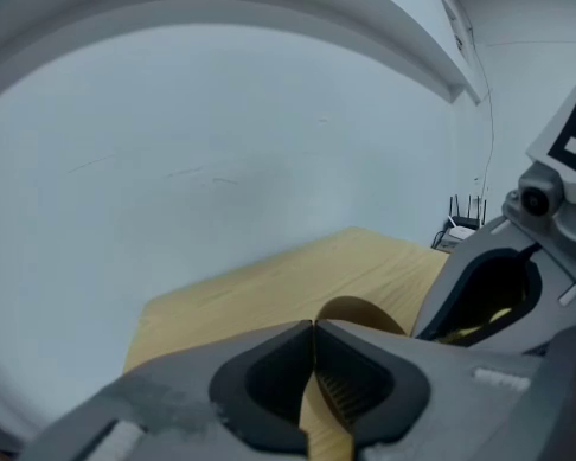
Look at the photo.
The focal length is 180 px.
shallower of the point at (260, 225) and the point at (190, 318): point at (190, 318)
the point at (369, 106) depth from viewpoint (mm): 474
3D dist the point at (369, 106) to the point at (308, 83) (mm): 231
